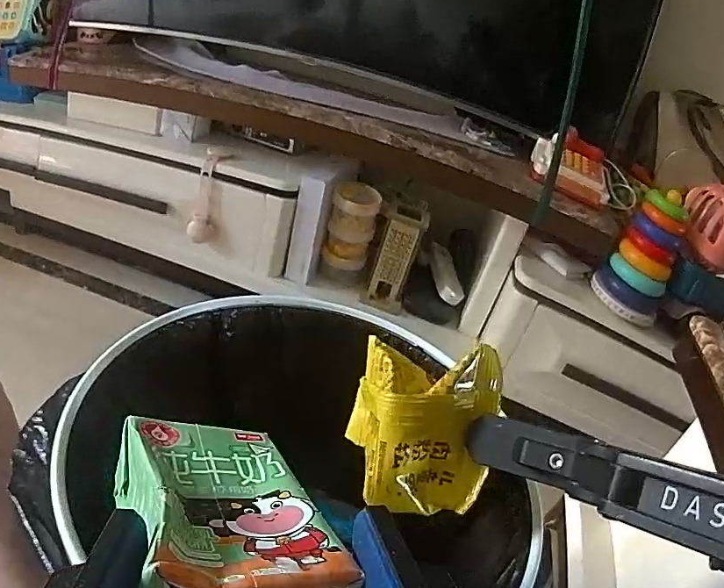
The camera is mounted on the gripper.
distance from camera to point (283, 142):
1060 mm
white TV cabinet (x, y):
(114, 175)
pixel of the green milk carton:
(237, 553)
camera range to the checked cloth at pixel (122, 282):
No checked cloth in this image
the round black-lined trash bin at pixel (132, 342) depth:
226 mm
